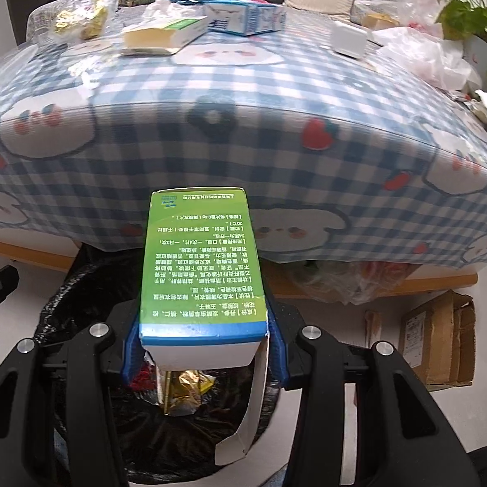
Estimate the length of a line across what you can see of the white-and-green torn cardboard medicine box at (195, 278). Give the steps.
True size ≈ 4.6 cm
Edges: (142, 280), (260, 276)
Size in pixels = √((260 - 142)² + (280 - 276)²) = 118 px
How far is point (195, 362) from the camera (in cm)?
9.6
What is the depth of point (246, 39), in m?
0.234
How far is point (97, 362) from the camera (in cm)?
6.3
